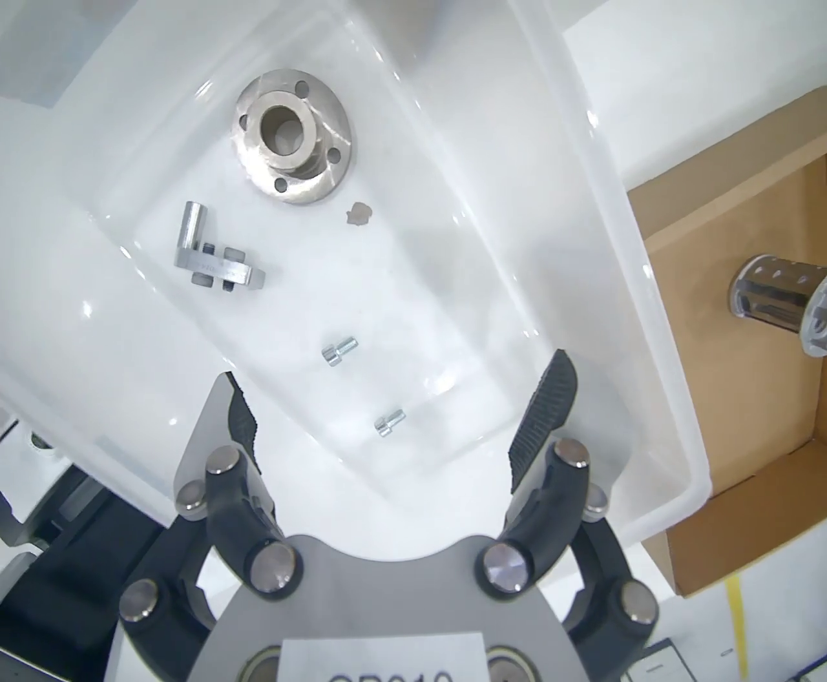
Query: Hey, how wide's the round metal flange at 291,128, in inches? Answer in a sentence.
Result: From the image, the width of the round metal flange at 291,128 is estimated at 2.3 in.
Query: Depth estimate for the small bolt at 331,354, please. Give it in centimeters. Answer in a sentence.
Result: The estimated depth of the small bolt at 331,354 from the camera is 20.6 cm.
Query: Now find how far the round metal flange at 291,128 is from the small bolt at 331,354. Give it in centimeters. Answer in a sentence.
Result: Measured in 3D, the distance from the small bolt at 331,354 to the round metal flange at 291,128 is 13.0 cm.
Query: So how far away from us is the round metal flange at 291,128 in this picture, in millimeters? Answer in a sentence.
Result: Relative to the camera, the round metal flange at 291,128 sits at a depth of 153 mm.
